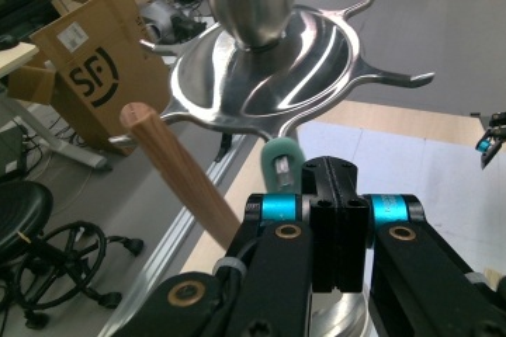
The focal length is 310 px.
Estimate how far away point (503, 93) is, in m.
1.54
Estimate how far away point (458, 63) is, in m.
1.73
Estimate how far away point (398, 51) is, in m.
1.88
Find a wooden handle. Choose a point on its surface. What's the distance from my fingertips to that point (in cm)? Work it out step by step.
Where the fingertips would meet: at (322, 188), depth ≈ 11.4 cm
Wooden handle: at (174, 174), depth ≈ 14.0 cm
Ahead = object depth − fingertip depth = 14.0 − 11.4 = 2.6 cm
Right of the fingertips ≈ -6.6 cm
Down from the fingertips ≈ -0.5 cm
Total distance = √(ahead² + right² + down²) = √(2.6² + (-6.6)² + (-0.5)²) = 7.1 cm
